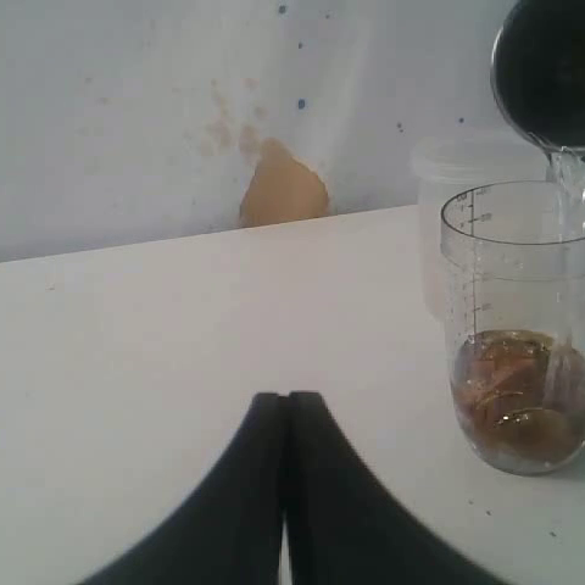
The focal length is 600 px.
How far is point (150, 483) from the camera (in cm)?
37.5
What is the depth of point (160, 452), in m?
0.398
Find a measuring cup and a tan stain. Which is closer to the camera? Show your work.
Measuring cup: pixel (529, 330), depth ≈ 29.3 cm
Tan stain: pixel (282, 189), depth ≈ 72.1 cm
Comparison: 29.3 < 72.1
Closer: measuring cup
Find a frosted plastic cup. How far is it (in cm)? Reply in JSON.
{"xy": [453, 171], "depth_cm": 41.7}
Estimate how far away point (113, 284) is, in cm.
62.8
